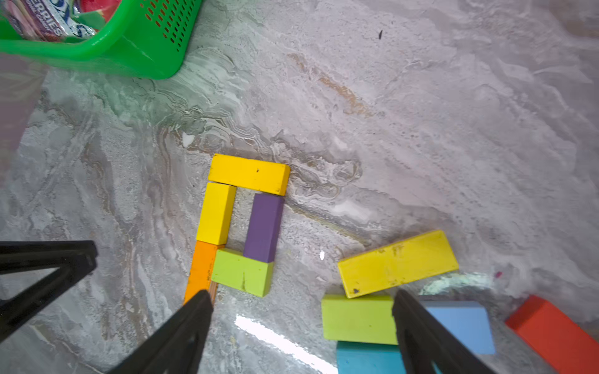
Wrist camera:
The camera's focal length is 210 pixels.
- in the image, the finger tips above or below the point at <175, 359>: above
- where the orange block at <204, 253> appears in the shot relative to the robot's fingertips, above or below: above
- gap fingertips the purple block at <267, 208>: 8.9 cm
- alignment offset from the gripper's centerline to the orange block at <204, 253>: left by 8.8 cm, then down by 5.2 cm
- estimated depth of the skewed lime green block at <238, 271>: 18.0 cm
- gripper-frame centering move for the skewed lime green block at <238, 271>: left by 5.4 cm, then down by 5.6 cm
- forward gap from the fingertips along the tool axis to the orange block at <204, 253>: 8.2 cm
